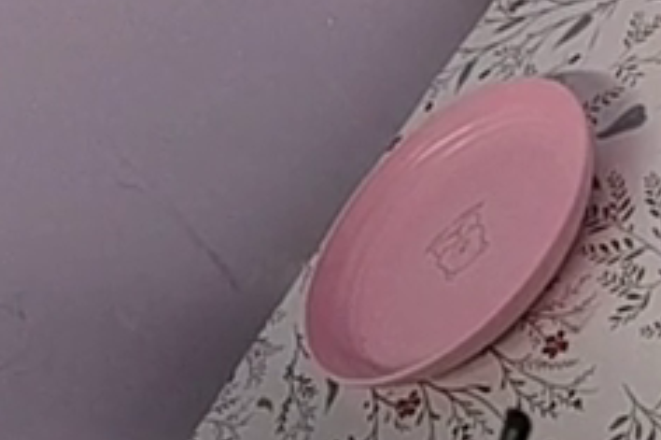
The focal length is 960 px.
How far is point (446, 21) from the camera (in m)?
0.74
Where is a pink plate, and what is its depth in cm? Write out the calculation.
Pixel: (460, 225)
Opposite edges: (333, 373), (572, 99)
Size in pixels = sqrt((572 - 333)**2 + (373 - 99)**2) = 364 px
Real size ~ 19.1 cm
Distance from the camera = focal length * real size / size in pixels = 960 * 19.1 / 364 = 50.4 cm
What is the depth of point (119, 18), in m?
0.61
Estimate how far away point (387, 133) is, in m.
0.74
